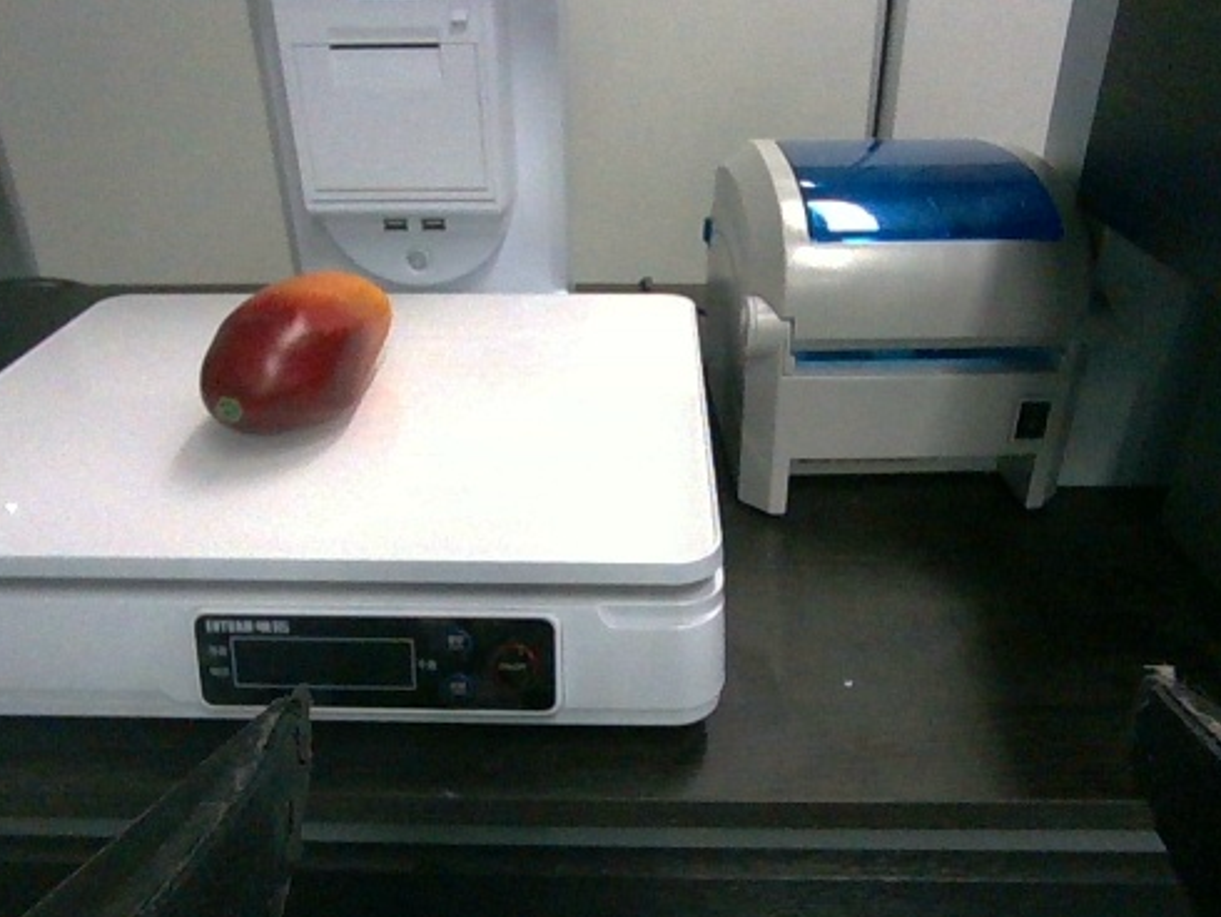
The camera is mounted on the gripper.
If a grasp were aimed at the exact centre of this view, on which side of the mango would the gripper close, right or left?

right

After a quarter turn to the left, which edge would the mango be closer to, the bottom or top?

bottom

